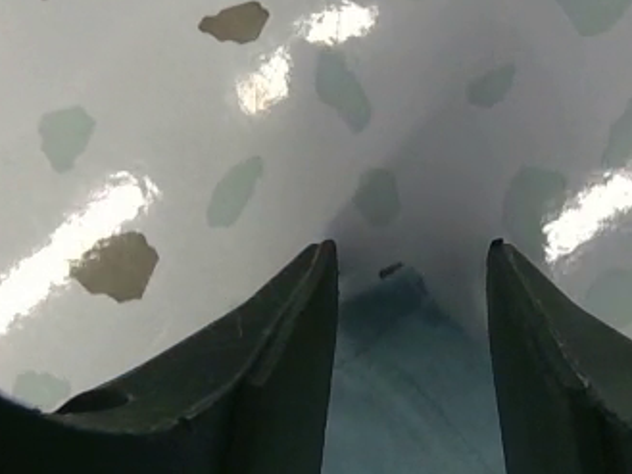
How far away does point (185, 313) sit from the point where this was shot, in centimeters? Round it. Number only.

16

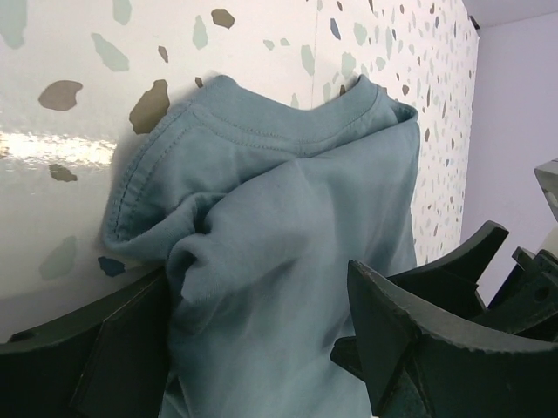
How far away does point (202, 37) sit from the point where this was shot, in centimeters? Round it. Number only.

15

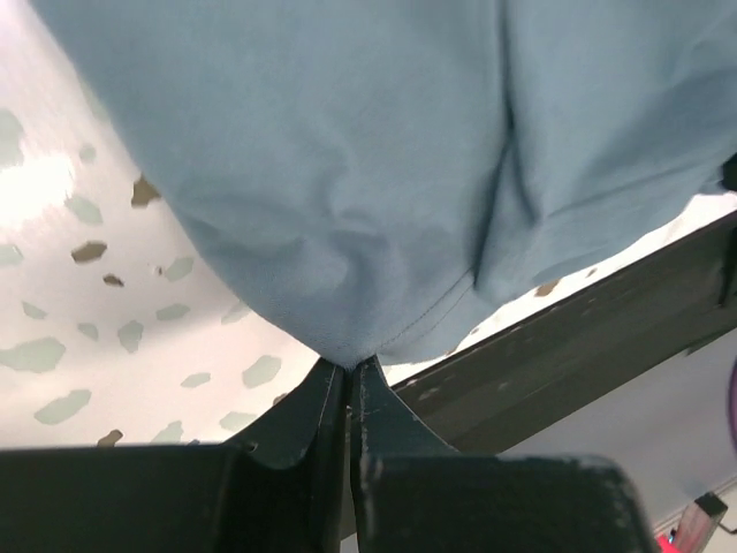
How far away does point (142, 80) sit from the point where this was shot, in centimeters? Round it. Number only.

12

